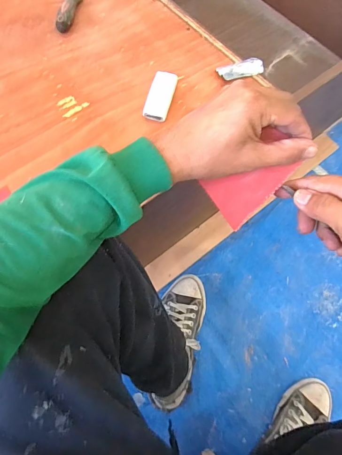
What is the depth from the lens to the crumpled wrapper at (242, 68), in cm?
63.3
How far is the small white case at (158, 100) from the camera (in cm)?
58.4
